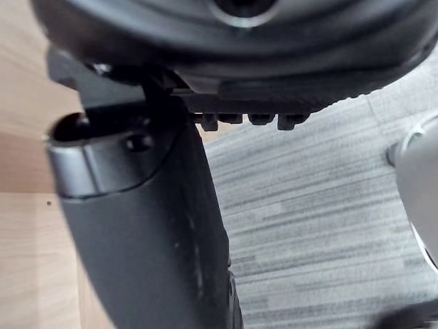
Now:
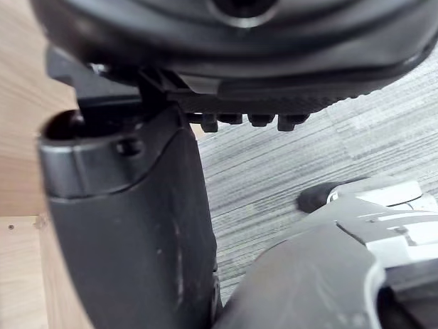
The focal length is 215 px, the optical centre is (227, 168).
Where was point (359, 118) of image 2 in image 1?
[411, 119]
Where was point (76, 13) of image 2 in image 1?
on the gripper
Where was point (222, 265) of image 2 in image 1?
[244, 260]
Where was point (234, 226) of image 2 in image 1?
[260, 223]
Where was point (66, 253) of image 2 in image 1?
on the gripper
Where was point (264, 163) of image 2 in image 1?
[296, 161]
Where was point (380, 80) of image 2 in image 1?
on the gripper
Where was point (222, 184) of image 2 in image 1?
[250, 179]
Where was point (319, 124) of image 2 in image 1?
[363, 123]
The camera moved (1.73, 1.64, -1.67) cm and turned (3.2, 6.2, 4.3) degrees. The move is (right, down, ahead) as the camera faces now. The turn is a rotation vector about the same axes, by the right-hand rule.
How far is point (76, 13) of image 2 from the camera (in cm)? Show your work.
In image 1: it moves with the camera, so can't triangulate
Estimated depth ~ 4.2 cm
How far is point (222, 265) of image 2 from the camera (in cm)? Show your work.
In image 1: (244, 260)
Lens distortion: small
With the camera's turn undone = (244, 260) rotated by (-3.2, -6.2, -4.3) degrees = (228, 273)
Disparity in y = 273 - 265 = 8 px, too small to triangulate
Estimated depth ~ 60.0 cm
